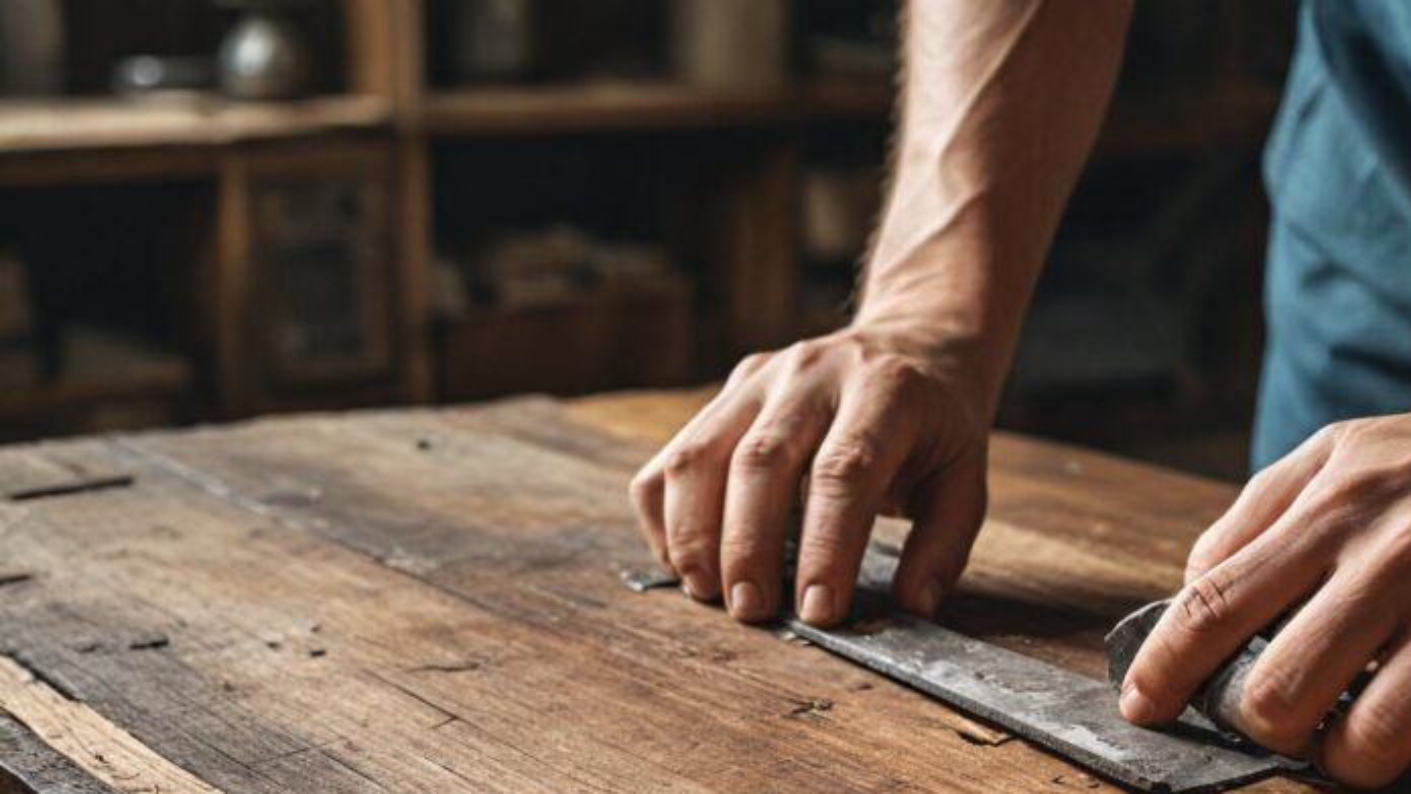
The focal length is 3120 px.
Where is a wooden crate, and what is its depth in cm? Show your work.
Position in the image: (571, 344)
Edges: (437, 364), (691, 323)
Span in the image = sqrt((691 - 437)^2 + (364 - 323)^2) = 257 px
Real span: about 30.0 cm
Depth = focal length * real span / span in the image = 3120 * 30.0 / 257 = 364.2 cm
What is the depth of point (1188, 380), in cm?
454.1
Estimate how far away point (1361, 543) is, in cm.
137.0
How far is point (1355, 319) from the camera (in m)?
1.963
